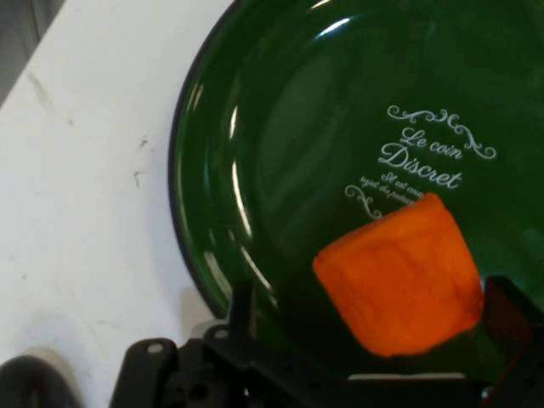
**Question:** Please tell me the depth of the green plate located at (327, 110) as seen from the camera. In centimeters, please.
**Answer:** 26.0 cm

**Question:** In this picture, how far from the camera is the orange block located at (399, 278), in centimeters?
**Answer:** 18.9 cm

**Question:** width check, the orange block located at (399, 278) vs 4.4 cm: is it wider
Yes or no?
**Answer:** yes

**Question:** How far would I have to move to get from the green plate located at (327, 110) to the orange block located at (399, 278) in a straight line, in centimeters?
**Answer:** 10.5 cm

